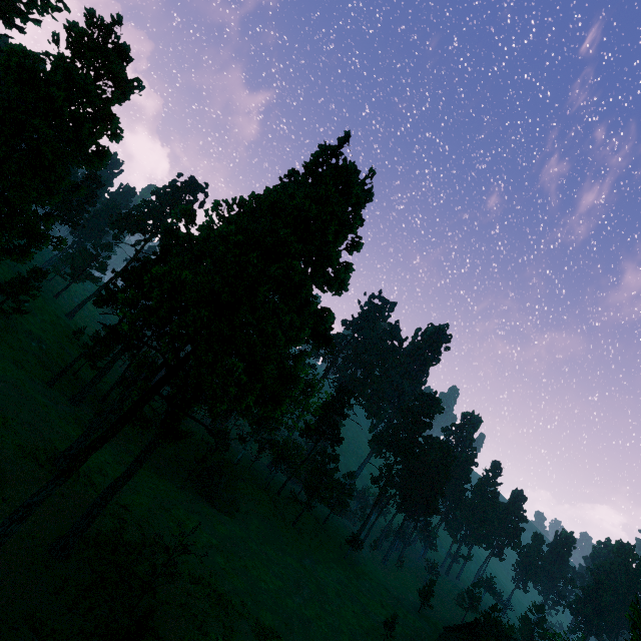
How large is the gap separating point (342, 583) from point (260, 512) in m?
16.4

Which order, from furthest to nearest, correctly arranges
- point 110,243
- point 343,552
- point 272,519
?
point 110,243
point 343,552
point 272,519

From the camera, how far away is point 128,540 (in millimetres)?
26531

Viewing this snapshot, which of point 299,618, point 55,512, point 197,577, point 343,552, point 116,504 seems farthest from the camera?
point 343,552

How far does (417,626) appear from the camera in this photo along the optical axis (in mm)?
51844

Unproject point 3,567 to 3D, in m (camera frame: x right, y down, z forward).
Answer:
(-17.68, 13.77, 17.88)

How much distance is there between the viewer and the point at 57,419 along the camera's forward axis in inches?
1346

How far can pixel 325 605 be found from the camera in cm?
4050

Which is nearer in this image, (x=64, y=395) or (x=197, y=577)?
(x=197, y=577)

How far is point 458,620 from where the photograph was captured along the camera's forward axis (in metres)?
69.6

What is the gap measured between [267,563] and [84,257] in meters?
72.4

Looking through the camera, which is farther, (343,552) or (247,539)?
(343,552)

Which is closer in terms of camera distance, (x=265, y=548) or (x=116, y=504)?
(x=116, y=504)

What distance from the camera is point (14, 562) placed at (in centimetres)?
1852

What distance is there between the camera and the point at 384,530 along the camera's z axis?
77.8 metres

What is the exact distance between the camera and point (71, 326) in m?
65.7

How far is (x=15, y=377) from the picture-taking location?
3450cm

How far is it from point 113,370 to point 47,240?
201ft

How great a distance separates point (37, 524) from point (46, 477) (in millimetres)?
5295

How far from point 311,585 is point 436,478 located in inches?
1667

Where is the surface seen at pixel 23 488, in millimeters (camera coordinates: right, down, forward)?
(-21644, 12227, 23359)

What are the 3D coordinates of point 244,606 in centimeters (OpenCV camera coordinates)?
(-686, 2594, 2908)

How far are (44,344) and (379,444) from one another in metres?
63.7
